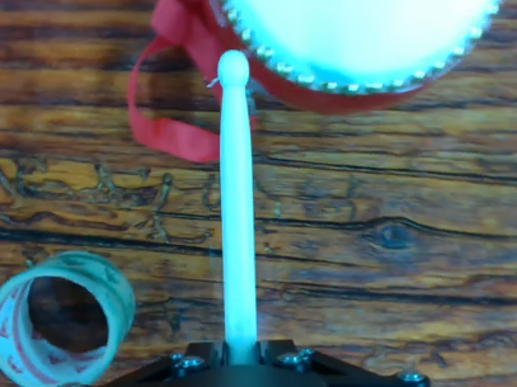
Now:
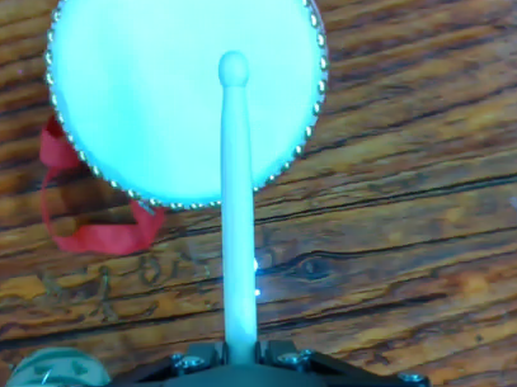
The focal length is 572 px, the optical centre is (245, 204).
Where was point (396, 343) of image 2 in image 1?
[460, 345]
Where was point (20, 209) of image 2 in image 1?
[100, 87]
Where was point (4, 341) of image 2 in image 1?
[31, 232]
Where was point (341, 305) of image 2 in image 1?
[411, 285]
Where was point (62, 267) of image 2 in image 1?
[124, 162]
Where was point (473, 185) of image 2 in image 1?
out of view
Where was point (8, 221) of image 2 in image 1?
[82, 95]
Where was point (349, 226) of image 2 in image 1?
[445, 198]
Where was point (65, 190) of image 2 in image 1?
[154, 79]
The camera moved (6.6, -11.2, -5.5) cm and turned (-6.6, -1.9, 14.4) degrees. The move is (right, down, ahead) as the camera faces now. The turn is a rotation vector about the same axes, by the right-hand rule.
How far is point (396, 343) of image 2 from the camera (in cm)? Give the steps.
Match in image 1: (460, 345)
Lens distortion: small
Corrected for the turn = (460, 345) rotated by (6.6, 1.9, -14.4) degrees = (498, 219)
Shift in y = 219 − 343 = -124 px
Pixels from centre = 219 − 204 = 15 px
Depth = (focal length × move down − pixels from centre × move ahead) / shift = (572 × (-11.2) − 15 × (-5.5)) / (-124) = (-6406.4 − (-82.5)) / (-124) = -6323.9 / (-124) = 51.0 cm
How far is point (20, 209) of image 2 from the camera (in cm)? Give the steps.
Match in image 1: (100, 87)
Lens distortion: small
Corrected for the turn = (100, 87) rotated by (6.6, 1.9, -14.4) degrees = (83, 57)
Shift in y = 57 − 209 = -152 px
Pixels from centre = 57 − 204 = -147 px
Depth = (focal length × move down − pixels from centre × move ahead) / shift = (572 × (-11.2) − (-147) × (-5.5)) / (-152) = (-6406.4 − 808.5) / (-152) = -7214.9 / (-152) = 47.5 cm
